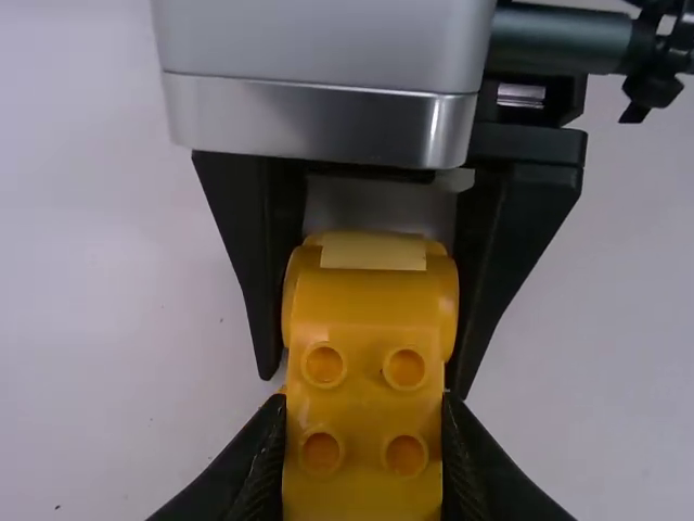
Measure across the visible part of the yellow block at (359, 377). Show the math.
True size ≈ 3.2 cm
Edges: (287, 377), (442, 377)
Apparent size = 442 − 287 = 155 px
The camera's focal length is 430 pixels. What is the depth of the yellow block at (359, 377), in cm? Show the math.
Distance from the camera = focal length × true size ÷ apparent size = 430 × 3.2 ÷ 155 = 8.9 cm
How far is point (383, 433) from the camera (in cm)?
8.4
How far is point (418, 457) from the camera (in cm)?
8.3
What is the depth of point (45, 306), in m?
0.17
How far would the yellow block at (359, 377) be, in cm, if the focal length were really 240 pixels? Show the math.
Distance from the camera = focal length × true size ÷ apparent size = 240 × 3.2 ÷ 155 = 5.0 cm
